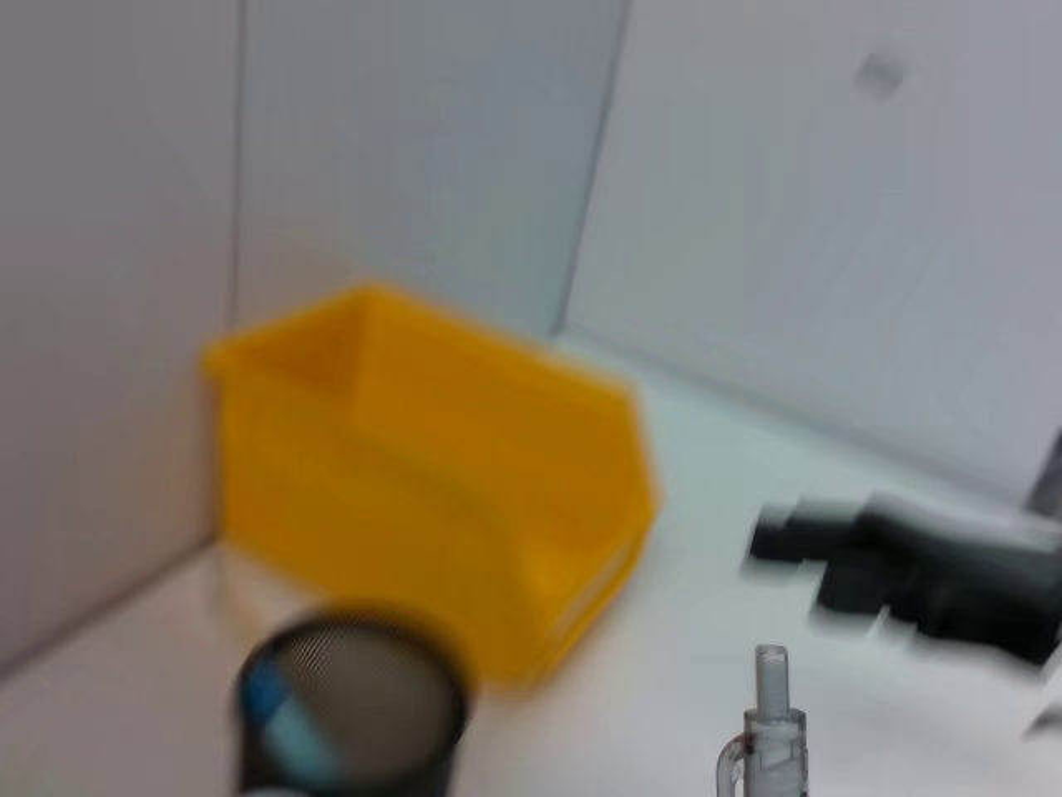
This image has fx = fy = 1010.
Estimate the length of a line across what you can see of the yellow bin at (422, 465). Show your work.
True size ≈ 24.7 cm
Edge pixels: (209, 353), (629, 571)
Size in pixels = √((629 − 209)² + (571 − 353)²) = 473 px
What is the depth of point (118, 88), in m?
0.402
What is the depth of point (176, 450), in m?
0.517
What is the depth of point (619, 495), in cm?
56.8
